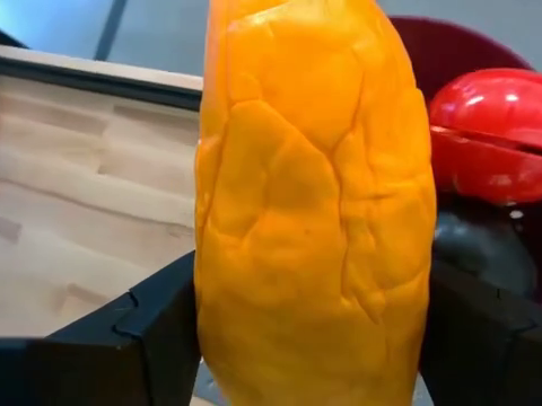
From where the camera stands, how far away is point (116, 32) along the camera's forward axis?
156.9 cm

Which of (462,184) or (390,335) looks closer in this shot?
(390,335)

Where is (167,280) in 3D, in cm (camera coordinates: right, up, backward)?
(-2.3, -1.7, -8.1)

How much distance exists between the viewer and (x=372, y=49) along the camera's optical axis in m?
0.070

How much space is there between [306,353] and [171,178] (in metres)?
0.362

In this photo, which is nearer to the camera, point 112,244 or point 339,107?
point 339,107

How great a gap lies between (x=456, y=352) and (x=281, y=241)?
0.139 ft

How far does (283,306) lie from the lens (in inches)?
2.90

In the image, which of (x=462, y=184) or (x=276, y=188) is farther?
(x=462, y=184)

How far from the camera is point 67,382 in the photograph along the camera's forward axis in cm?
4.1

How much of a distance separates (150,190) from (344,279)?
0.379m

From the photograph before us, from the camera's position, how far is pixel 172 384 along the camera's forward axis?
73 mm

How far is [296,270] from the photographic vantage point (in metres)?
0.072

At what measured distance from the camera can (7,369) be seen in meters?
0.036

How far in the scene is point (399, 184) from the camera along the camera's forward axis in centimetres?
7.2

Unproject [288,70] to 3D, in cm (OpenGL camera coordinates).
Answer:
(0.3, 2.5, -6.8)

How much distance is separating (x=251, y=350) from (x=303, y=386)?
14mm

